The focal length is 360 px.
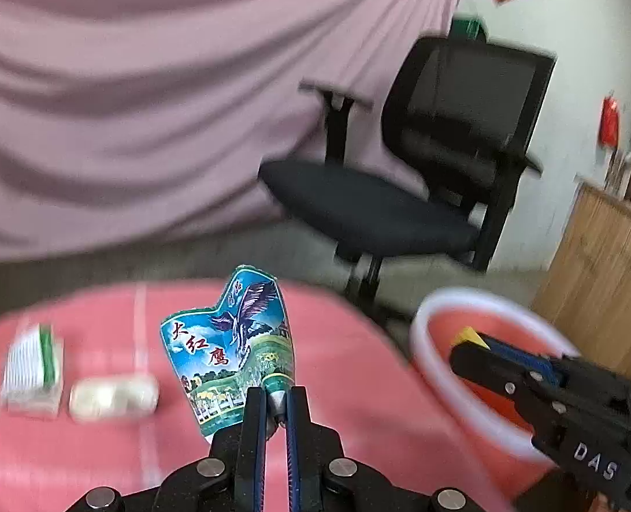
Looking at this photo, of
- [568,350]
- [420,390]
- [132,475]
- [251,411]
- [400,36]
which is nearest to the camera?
[251,411]

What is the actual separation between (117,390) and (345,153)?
100.8cm

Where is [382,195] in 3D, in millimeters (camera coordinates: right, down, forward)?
(142, -129, 730)

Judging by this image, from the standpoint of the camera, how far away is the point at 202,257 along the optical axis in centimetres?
111.1

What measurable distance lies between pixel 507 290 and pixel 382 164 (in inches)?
43.58

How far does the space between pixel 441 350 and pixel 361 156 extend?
0.812m

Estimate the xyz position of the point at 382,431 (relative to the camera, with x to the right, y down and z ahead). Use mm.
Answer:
(46, 111, 206)

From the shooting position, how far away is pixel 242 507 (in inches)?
2.39

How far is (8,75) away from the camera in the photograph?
53.3 cm

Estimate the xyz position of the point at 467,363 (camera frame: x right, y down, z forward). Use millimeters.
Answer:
(76, 50, 159)

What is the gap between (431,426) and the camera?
0.218 meters

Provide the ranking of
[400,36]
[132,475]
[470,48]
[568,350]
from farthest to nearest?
[400,36] → [470,48] → [568,350] → [132,475]

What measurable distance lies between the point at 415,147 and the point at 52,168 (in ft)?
3.146

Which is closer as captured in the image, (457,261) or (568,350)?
(568,350)

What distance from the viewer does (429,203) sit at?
31.52 inches

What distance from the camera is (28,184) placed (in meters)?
0.675

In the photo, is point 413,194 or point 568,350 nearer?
point 568,350

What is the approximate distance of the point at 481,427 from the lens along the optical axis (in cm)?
24.9

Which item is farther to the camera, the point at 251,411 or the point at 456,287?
the point at 456,287

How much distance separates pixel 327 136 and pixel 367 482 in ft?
3.154

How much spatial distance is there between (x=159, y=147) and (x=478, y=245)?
78.3 cm

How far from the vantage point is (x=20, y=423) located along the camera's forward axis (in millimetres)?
137

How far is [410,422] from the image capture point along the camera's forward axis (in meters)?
0.219
